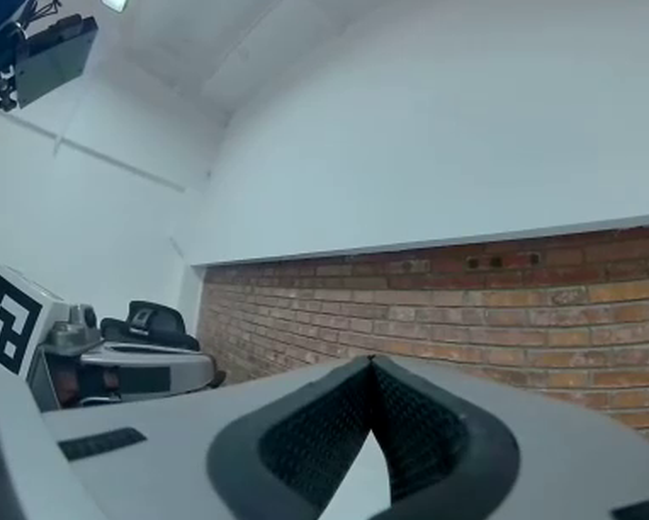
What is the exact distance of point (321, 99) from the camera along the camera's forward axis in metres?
1.363

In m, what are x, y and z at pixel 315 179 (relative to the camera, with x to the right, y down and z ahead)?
(-0.052, -0.387, 1.207)

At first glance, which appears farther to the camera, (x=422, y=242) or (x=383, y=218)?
(x=383, y=218)

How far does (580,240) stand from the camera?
0.505 metres

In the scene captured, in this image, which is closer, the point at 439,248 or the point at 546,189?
the point at 546,189

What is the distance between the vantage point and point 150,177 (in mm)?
2156

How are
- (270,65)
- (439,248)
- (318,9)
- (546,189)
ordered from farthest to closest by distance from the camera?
(270,65) → (318,9) → (439,248) → (546,189)

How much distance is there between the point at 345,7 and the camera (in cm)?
131.1

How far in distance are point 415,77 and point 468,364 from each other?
1.138 meters

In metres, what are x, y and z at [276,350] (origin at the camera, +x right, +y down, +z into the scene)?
(-0.270, 0.493, 1.393)

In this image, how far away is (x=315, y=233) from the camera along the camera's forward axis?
1120mm

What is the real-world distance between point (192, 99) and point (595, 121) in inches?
127.87

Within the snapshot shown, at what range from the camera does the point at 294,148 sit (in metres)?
1.428

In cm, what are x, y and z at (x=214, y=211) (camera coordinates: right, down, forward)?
(-94.2, -39.8, 214.4)

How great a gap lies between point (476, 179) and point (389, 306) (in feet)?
1.808

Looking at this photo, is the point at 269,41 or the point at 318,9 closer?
the point at 318,9

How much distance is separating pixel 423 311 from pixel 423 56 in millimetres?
1093

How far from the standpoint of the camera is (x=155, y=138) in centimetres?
215.7

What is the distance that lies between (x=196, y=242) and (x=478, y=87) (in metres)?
2.419

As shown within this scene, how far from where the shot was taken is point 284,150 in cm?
151.1

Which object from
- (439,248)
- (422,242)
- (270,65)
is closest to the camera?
(422,242)

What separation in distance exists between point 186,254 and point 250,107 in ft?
5.032

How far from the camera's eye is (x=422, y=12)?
93.5 centimetres
